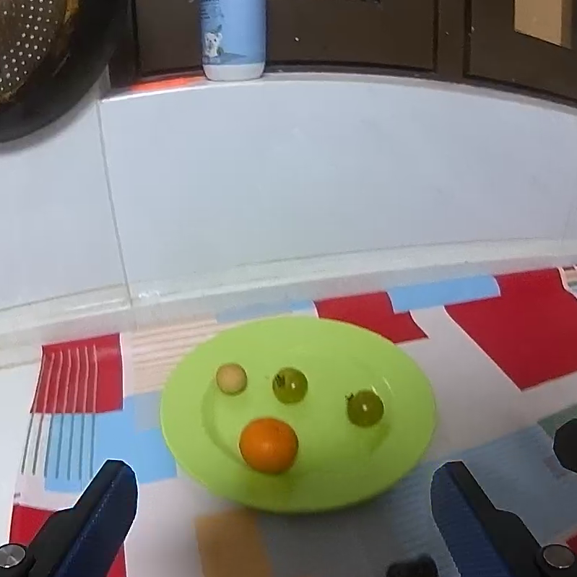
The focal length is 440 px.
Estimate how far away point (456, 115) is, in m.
0.401
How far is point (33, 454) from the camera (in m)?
0.303
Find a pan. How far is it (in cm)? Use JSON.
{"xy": [18, 42], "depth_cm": 23.0}
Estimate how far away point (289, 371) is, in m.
0.357
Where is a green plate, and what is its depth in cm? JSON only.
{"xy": [343, 466], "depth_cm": 30.9}
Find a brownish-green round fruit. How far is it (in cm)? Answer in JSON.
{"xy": [362, 407], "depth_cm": 33.1}
